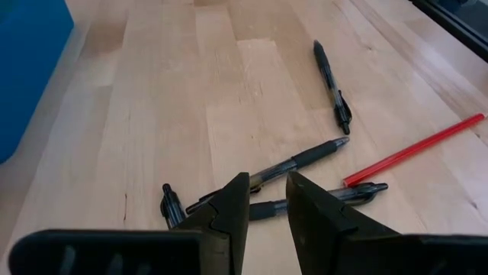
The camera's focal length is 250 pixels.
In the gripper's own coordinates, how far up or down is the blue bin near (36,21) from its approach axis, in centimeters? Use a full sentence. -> For the arm to point straight at the blue bin near (36,21), its up/down shift in gripper coordinates is 8.2 centimeters up.
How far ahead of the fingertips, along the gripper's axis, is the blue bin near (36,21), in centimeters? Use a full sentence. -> The blue bin near (36,21) lies ahead of the gripper tips, along the gripper axis, by 16.9 centimeters.
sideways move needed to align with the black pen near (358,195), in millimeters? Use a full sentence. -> In the left-right direction, the black pen near (358,195) is displaced from the claw by 70 millimeters to the right.
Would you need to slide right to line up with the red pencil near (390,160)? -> Yes
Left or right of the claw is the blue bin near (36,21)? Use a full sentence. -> For alignment with the blue bin near (36,21), the direction of travel is left.
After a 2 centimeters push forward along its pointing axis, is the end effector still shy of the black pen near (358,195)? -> Yes
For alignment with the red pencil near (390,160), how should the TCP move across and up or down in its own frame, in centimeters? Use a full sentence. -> In the gripper's frame, pointing the fingers straight at the red pencil near (390,160) calls for a shift of 10.7 centimeters to the right and 2.9 centimeters down.
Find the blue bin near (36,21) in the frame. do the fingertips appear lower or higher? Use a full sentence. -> In the frame, the fingertips appear lower than the blue bin near (36,21).
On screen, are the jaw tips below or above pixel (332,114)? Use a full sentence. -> The jaw tips appear below pixel (332,114) in the frame.
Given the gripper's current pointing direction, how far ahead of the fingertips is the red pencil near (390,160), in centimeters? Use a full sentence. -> Along the gripper's pointing direction, the red pencil near (390,160) lies ahead of the fingertips by 8.5 centimeters.
